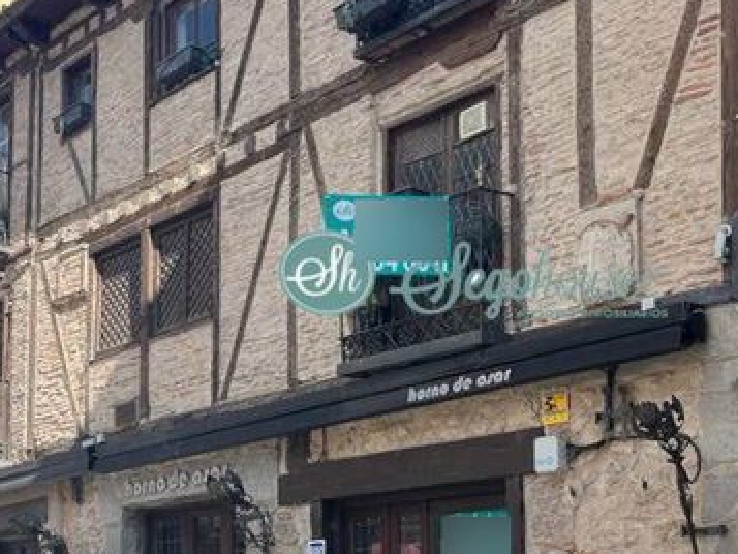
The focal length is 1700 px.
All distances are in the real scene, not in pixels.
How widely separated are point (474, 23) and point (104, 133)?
679 centimetres

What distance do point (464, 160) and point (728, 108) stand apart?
9.65ft

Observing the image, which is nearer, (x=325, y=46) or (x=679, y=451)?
(x=679, y=451)

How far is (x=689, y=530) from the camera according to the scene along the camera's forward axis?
1038 centimetres

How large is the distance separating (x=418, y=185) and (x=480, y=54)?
1.27m

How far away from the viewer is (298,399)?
1432 cm

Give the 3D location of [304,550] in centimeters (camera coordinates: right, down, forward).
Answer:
(-53, 230, 1449)

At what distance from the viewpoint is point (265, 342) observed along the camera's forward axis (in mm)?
15334

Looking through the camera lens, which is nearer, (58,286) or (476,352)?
(476,352)

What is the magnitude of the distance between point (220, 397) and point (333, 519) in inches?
83.1

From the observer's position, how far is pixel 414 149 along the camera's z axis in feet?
45.1

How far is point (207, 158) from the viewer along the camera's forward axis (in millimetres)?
16541

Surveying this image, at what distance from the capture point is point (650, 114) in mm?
11234

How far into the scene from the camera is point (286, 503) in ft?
48.2

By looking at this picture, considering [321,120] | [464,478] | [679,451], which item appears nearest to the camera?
[679,451]

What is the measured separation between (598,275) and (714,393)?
52.8 inches

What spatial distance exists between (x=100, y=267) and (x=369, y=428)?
592 centimetres

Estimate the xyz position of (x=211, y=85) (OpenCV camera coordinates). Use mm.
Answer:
(-1521, -1856, 16603)

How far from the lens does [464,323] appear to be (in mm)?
12577

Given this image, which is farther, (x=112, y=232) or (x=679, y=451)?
(x=112, y=232)

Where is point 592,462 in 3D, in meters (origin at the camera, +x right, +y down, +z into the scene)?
(1.50, 1.24, 11.43)

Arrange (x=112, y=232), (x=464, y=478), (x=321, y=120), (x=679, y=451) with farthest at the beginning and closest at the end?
(x=112, y=232) > (x=321, y=120) > (x=464, y=478) > (x=679, y=451)

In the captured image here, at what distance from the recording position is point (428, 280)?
1298 cm
